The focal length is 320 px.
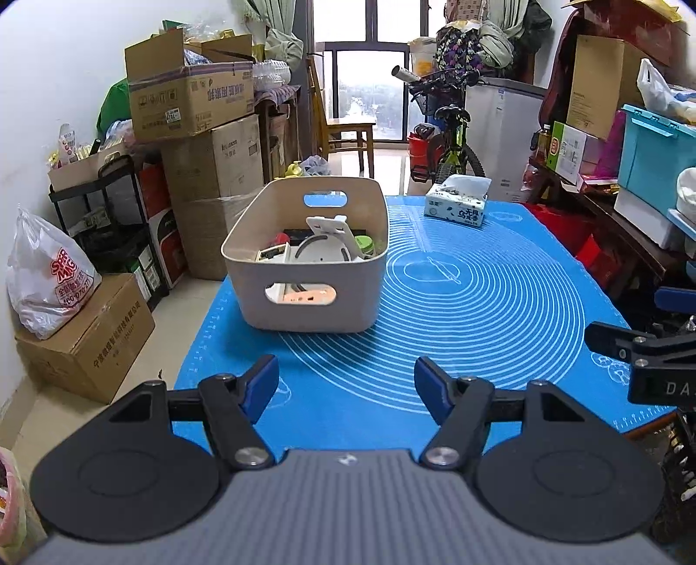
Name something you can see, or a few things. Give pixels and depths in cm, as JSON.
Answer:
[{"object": "basket", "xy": [304, 278], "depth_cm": 35.2}, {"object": "mat", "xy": [478, 304], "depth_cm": 46.8}]

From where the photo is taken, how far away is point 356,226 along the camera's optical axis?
621 millimetres

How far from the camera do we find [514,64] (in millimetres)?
1691

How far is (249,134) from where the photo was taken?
3.912 ft

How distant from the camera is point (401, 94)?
293.7cm

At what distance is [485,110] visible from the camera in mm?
1542

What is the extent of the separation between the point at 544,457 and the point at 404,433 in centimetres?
28.0

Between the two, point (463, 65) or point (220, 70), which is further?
point (463, 65)

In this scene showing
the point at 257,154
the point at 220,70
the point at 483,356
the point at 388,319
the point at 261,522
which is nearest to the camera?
the point at 261,522

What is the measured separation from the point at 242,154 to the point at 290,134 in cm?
89.7

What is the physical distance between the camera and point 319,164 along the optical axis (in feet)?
6.597

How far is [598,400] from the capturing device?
1.008 ft

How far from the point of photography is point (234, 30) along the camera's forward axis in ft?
4.925

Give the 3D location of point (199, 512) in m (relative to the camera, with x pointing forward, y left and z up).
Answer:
(0.040, 0.025, -0.038)

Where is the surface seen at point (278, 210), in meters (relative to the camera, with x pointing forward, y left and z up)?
(0.597, 0.135, 0.143)

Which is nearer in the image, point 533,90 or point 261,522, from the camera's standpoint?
point 261,522

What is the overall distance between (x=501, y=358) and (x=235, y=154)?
1.133 metres

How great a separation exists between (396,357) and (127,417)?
0.344 m
